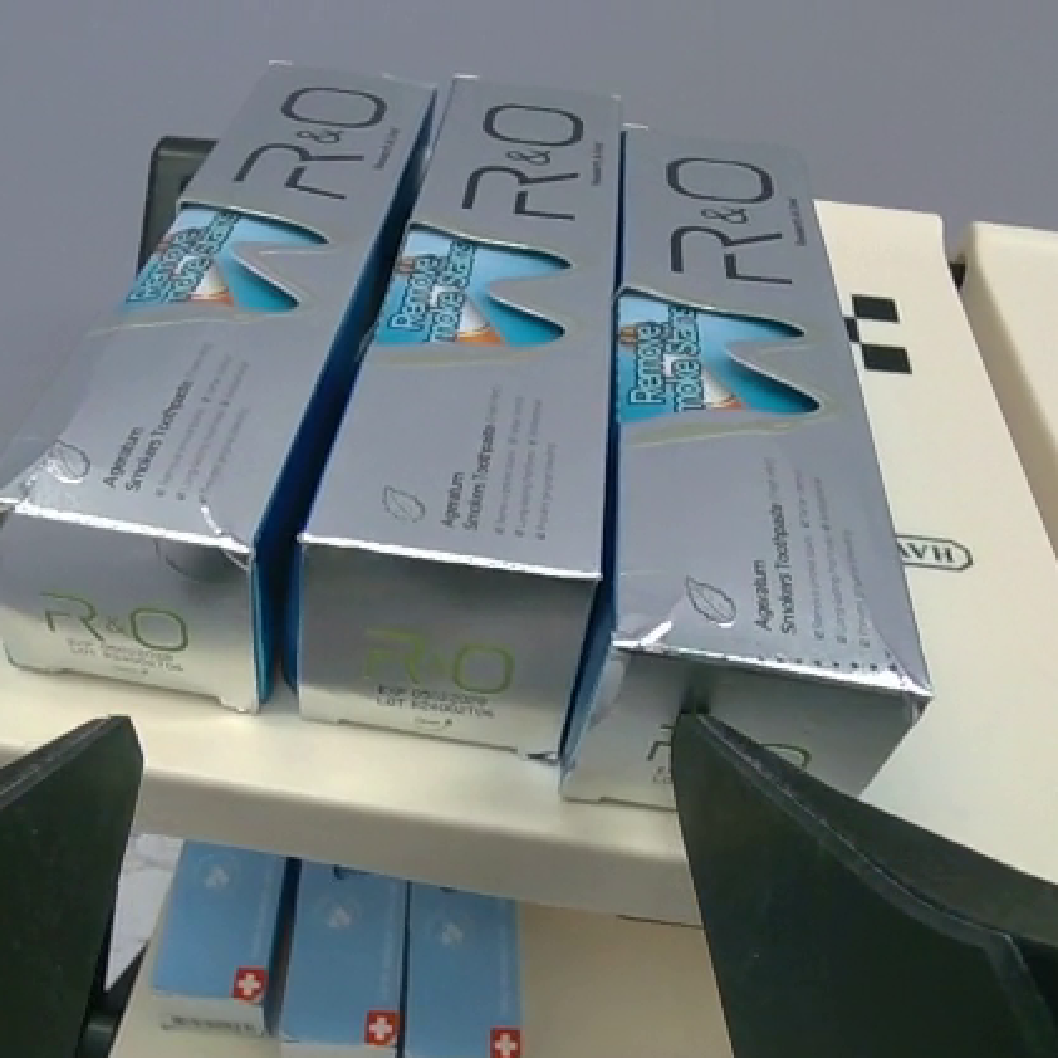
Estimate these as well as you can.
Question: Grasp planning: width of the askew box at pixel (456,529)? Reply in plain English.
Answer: Edge to edge, the askew box at pixel (456,529) spans 4.5 centimetres.

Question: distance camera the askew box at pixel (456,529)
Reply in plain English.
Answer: The askew box at pixel (456,529) appears at a camera distance of 15.4 centimetres.

